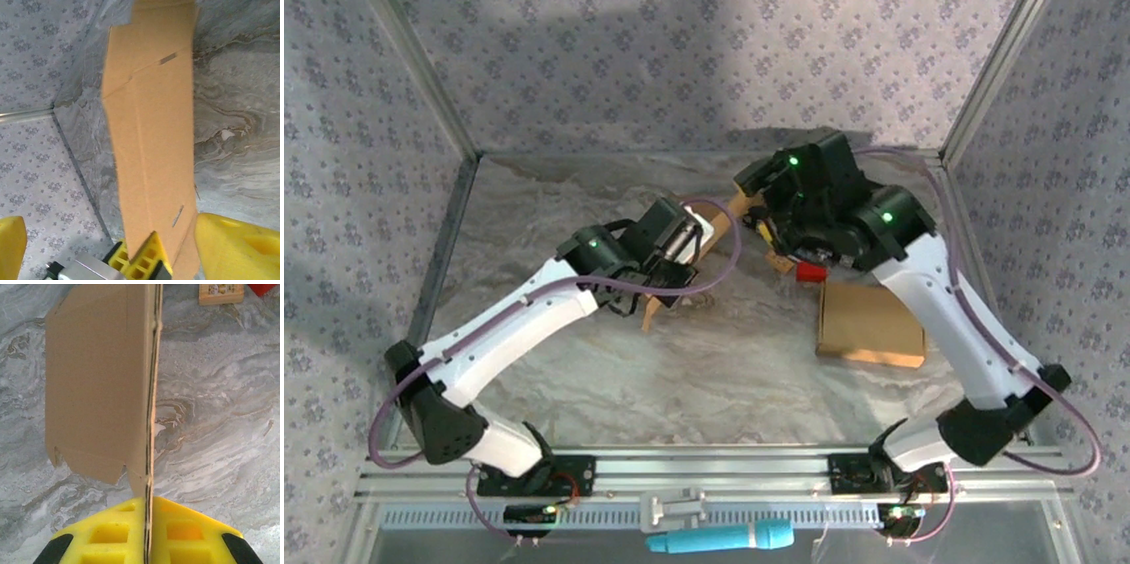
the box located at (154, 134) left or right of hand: right
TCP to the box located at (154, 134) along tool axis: 11.9cm
